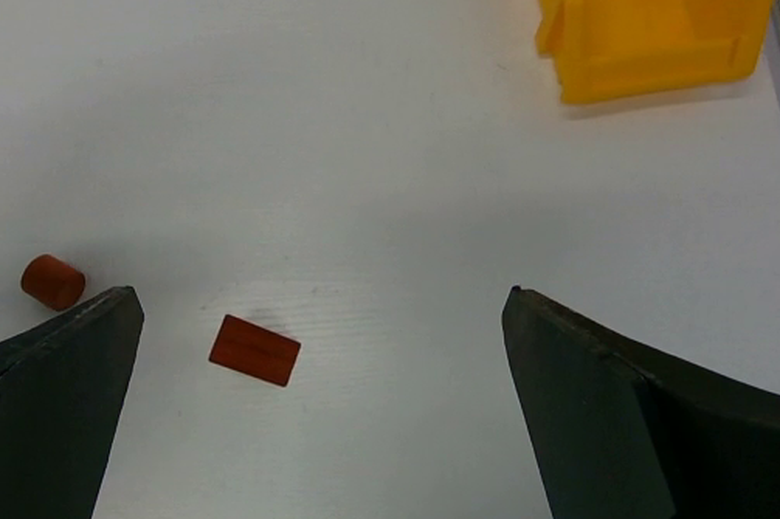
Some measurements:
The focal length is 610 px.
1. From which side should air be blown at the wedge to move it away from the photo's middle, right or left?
right
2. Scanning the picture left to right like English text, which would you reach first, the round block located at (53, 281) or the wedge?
the round block
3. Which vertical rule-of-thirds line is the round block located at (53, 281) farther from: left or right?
right
